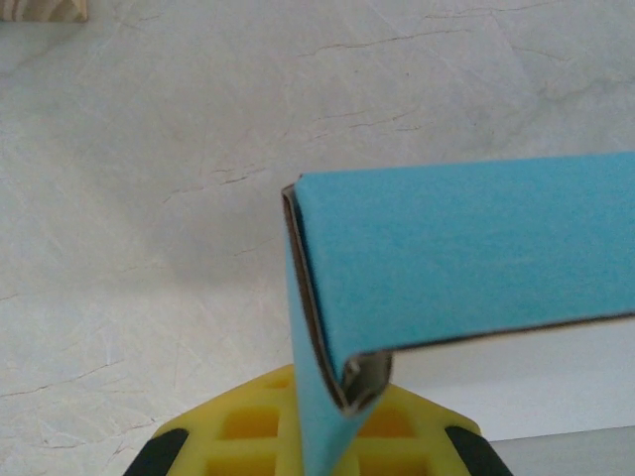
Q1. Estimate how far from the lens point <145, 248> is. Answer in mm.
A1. Point <145, 248> lies at roughly 143 mm from the camera.

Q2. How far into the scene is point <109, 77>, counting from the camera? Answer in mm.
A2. From where the picture was taken, point <109, 77> is about 140 mm away.

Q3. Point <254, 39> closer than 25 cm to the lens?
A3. yes

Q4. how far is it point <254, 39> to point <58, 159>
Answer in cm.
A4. The direct distance between point <254, 39> and point <58, 159> works out to 8.4 cm.

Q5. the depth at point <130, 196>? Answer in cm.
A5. From the lens, point <130, 196> is about 14.2 cm away.

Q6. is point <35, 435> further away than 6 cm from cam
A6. yes

